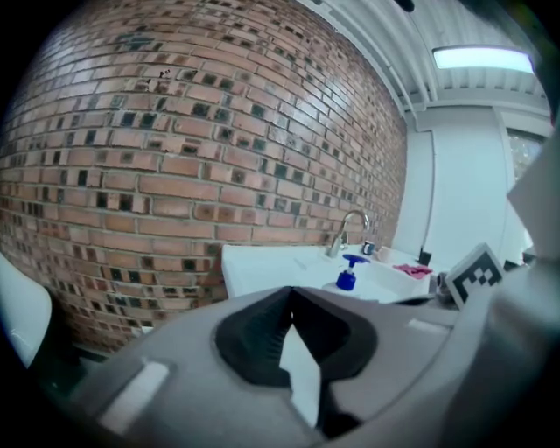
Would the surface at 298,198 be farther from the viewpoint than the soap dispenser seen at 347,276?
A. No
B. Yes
B. Yes
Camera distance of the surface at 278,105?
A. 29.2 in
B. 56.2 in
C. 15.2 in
C. 15.2 in
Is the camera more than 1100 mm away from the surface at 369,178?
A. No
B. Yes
A. No
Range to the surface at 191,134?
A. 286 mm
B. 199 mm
A. 286 mm
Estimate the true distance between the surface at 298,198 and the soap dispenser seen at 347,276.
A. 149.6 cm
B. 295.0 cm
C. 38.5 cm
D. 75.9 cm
C. 38.5 cm
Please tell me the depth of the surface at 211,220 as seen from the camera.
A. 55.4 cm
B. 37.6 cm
B. 37.6 cm
